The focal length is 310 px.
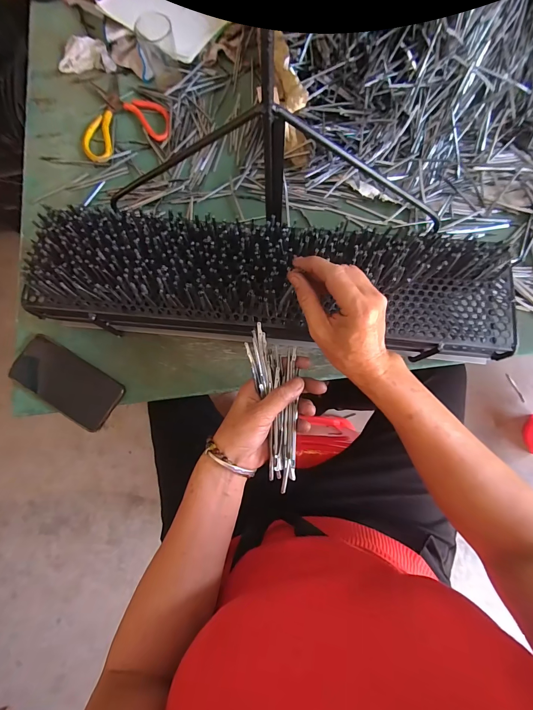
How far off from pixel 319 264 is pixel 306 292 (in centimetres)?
2.9

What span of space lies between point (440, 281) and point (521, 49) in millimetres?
409

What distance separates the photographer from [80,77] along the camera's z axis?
58.0cm

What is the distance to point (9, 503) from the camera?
1.031 m

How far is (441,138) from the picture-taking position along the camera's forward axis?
1.625ft

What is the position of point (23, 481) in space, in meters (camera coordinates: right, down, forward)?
(-0.810, 0.423, 1.042)

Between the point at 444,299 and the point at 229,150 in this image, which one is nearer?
the point at 444,299

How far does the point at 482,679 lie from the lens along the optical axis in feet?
0.611

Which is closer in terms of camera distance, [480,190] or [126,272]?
[126,272]

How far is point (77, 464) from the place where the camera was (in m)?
1.045

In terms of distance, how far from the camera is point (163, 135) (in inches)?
21.14

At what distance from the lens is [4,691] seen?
3.005 feet

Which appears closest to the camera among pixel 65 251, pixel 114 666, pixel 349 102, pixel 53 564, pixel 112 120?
pixel 114 666

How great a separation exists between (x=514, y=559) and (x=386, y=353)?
0.197m

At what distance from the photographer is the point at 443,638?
0.214 metres

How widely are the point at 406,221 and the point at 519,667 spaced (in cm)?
51.6

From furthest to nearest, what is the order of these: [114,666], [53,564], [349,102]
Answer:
[53,564], [349,102], [114,666]

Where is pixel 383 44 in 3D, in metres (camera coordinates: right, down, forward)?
(0.174, -0.461, 0.464)

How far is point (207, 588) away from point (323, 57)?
718mm

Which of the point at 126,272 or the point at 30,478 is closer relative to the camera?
the point at 126,272

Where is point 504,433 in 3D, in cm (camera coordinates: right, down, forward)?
(78.3, 25.8, 102.8)

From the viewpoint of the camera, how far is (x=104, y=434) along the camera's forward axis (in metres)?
1.052

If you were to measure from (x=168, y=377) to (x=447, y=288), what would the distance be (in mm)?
395
